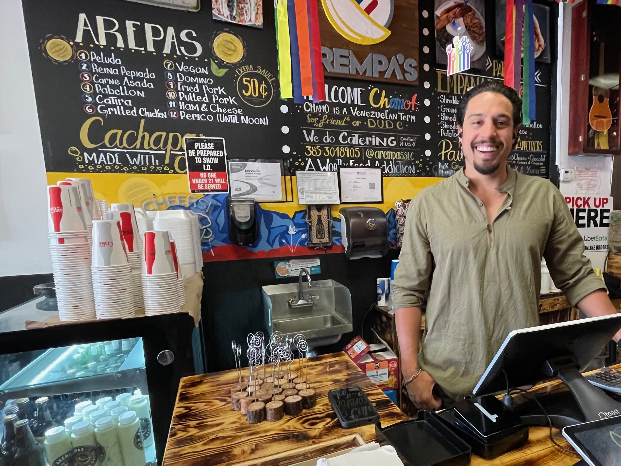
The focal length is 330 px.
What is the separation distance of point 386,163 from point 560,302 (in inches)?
69.8

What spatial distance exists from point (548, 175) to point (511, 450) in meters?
3.17

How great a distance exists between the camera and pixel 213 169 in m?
2.31

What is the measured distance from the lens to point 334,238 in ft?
8.44

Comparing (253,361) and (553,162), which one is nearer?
(253,361)

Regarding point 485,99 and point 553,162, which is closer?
point 485,99

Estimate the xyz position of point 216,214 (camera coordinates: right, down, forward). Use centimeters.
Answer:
(-67, -13, 233)

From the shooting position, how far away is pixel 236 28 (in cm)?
229

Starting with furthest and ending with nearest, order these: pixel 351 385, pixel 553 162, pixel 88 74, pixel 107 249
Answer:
pixel 553 162
pixel 88 74
pixel 351 385
pixel 107 249

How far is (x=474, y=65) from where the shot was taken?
2805 mm

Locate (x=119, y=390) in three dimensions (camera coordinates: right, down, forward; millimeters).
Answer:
(-719, 594, 1247)

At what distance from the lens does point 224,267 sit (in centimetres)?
237

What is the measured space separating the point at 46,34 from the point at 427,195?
2.37 m

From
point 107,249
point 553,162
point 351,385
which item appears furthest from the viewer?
point 553,162

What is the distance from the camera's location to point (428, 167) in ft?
9.12

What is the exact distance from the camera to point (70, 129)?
80.2 inches

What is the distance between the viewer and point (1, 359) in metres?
1.05

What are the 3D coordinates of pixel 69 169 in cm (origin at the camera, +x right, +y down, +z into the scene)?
(-149, -39, 205)

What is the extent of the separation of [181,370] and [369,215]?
1.77 metres

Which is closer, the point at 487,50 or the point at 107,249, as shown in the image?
the point at 107,249

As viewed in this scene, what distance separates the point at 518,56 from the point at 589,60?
1504 mm

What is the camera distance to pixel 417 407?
1.43 metres

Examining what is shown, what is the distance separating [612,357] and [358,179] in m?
2.25
